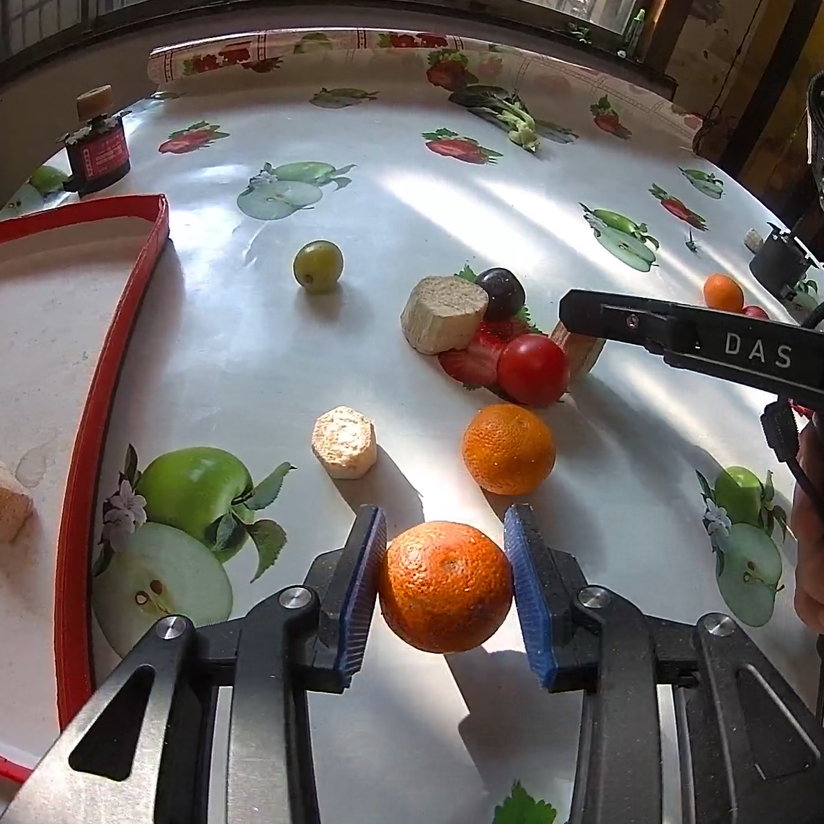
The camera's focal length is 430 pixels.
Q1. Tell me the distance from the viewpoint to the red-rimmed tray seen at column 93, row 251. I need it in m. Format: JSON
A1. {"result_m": 0.194}

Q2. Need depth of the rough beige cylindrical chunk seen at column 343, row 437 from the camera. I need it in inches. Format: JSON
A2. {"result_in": 5.8}

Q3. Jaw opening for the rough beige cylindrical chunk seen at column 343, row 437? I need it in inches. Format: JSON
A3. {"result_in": 0.9}

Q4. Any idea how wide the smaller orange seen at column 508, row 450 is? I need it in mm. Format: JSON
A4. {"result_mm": 35}

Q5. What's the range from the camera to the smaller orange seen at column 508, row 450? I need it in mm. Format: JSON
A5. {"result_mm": 147}

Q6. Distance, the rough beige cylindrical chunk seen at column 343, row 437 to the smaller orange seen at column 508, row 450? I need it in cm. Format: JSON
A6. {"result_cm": 5.8}

